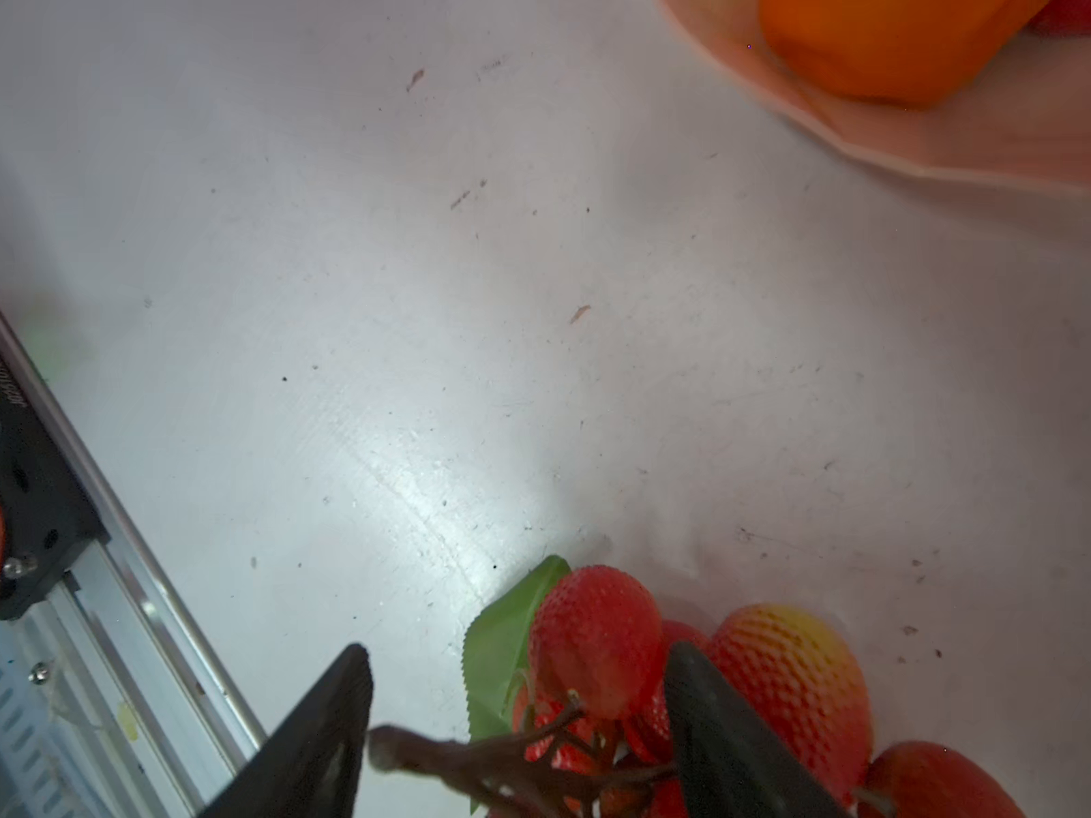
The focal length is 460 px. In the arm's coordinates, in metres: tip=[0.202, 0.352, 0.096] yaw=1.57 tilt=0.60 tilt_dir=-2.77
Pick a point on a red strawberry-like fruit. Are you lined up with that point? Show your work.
Red strawberry-like fruit: pixel (584, 654)
Going straight down, the gripper lands at: (538, 608)
Error right in the picture ≈ 0.014 m
Error up in the picture ≈ -0.009 m
Picture right, in the arm's axes = (cos(yaw), sin(yaw)) = (cos(1.57), sin(1.57)) = (0.001, 1.000)
Picture up, in the arm's axes = (-sin(yaw), cos(yaw)) = (-1.000, 0.001)
Move = error right * picture right + error up * picture up = 0.014 * (0.001, 1.000) + (-0.009) * (-1.000, 0.001) = (0.009, 0.014) m
Goal = tip + move = (0.202, 0.352) + (0.009, 0.014) = (0.211, 0.366) m
Distance to move = sqrt(0.009^2 + 0.014^2) = 0.017 m
Lined up (within 0.02 m)? 0.017 < 0.02, so yes
